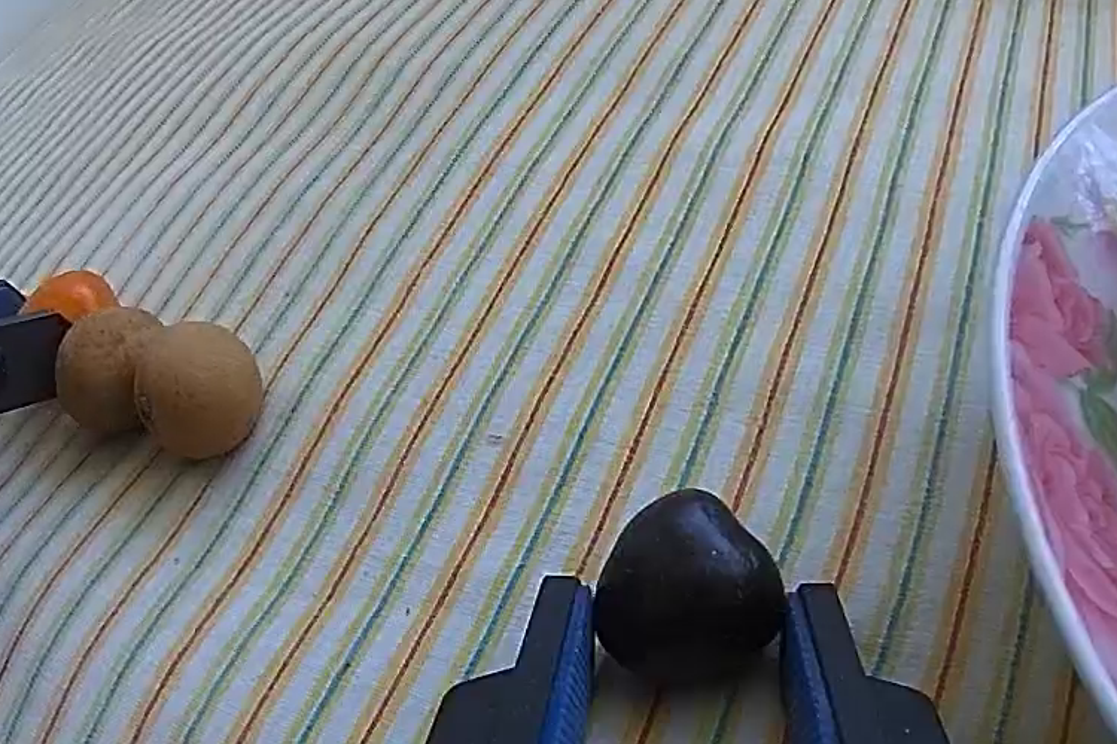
**Question:** Is the right half of the image free of the part of the floral bowl seen at (1082, 406)?
**Answer:** no

**Question:** If a printed copy of the photo were rotated by 180 degrees once, where would the floral bowl seen at (1082, 406) be, right or left?
**Answer:** left

